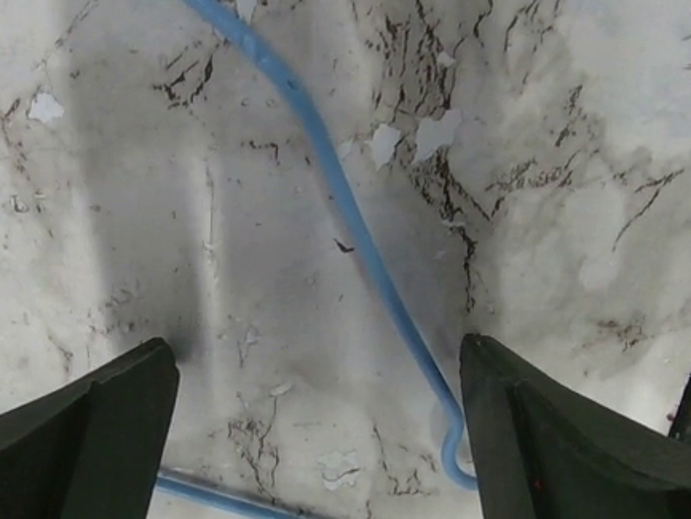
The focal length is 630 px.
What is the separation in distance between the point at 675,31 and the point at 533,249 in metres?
0.051

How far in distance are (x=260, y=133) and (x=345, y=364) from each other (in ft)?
0.198

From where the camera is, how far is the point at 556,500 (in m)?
0.086

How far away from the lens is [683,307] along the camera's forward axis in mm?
148

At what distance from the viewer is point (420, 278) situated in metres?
0.143

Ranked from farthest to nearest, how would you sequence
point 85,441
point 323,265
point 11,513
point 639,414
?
point 639,414
point 323,265
point 85,441
point 11,513

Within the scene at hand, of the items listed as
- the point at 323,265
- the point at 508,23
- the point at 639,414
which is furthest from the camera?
the point at 639,414

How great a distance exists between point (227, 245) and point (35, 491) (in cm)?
6.7

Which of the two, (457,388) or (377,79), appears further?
(457,388)

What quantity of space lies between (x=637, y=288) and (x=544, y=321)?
22 mm

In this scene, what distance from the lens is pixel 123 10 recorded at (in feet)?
0.380

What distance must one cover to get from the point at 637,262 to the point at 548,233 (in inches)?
0.92

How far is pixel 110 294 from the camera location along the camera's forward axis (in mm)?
143

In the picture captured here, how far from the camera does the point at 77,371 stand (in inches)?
6.02

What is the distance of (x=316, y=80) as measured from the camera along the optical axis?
0.122 metres

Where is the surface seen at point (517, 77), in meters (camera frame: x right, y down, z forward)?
(0.034, -0.036, 0.123)

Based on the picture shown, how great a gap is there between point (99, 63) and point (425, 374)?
100 millimetres

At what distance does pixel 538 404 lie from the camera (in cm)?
9.7

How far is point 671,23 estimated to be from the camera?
0.119 metres

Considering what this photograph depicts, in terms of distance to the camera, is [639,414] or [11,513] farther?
[639,414]

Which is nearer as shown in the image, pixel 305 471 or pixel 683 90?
pixel 683 90

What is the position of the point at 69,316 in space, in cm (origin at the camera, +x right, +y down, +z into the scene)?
(-6.5, 1.3, 14.6)

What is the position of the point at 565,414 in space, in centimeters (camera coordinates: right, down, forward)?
(3.3, 2.3, 9.3)
